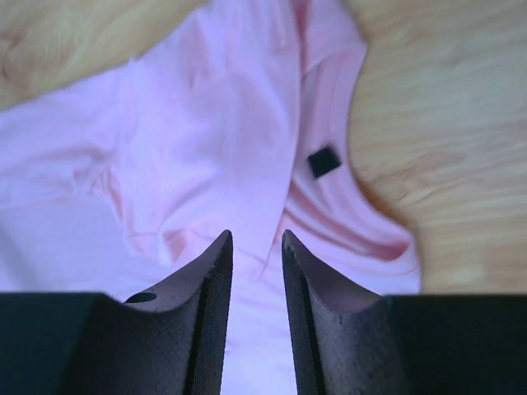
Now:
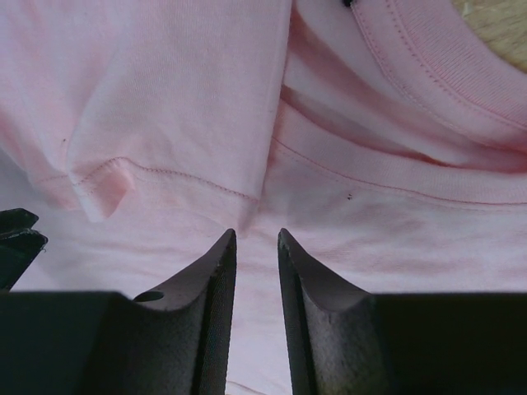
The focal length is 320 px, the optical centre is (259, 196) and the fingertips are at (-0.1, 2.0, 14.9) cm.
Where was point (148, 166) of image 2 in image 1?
[204, 235]
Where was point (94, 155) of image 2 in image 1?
[175, 226]
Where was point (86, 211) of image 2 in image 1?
[159, 256]
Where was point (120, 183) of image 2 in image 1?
[182, 242]
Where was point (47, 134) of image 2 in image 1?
[145, 210]
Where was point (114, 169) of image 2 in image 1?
[181, 234]
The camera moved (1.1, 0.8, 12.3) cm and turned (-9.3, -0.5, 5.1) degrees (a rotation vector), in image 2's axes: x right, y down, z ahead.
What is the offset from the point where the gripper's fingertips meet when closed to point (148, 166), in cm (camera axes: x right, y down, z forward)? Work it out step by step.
Match in image 1: (204, 235)
Lens distortion: small
Corrected for the turn = (204, 235) rotated by (9.3, 0.5, -5.1) degrees = (209, 187)
Disparity in x = 209 - 148 = 61 px
Pixels from centre = 209 - 259 = -50 px
Depth = (focal length * move right - pixels from centre * move ahead) / disparity = (320 * 1.1 - (-50) * 12.3) / 61 = (352 - (-615)) / 61 = 967 / 61 = 15.9 cm
Right of the camera = (x - centre x) * depth / focal length = (148 - 259) * 15.9 / 320 = -5.5 cm
Down from the camera = (y - centre y) * depth / focal length = (166 - 196) * 15.9 / 320 = -1.5 cm
Offset = (right, down, depth) - fingertips = (-5.5, -1.5, 15.9) - (-0.1, 2.0, 14.9) = (-5.4, -3.5, 1.0) cm
Is that point where the fingertips would close? no
